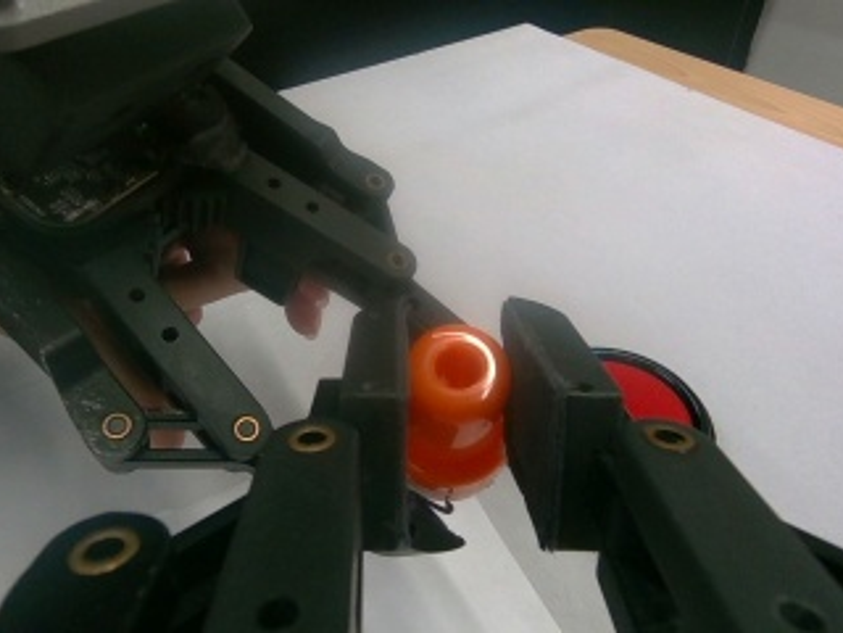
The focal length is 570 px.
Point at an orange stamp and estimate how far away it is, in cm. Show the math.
Pixel: (454, 402)
Endpoints: (455, 500), (461, 326)
Span in pixels = √((461 − 455)² + (500 − 326)²) = 174 px
Actual span ≈ 3.0 cm
Distance from the camera = focal length × actual span ÷ span in pixels = 570 × 3.0 ÷ 174 = 9.8 cm
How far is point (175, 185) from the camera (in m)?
0.12
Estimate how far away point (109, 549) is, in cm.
5.7
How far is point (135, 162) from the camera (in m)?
0.11
